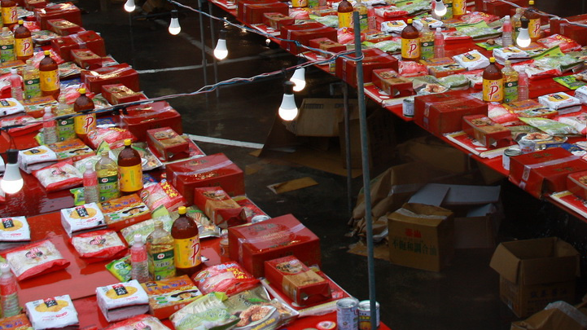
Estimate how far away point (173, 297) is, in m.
5.57
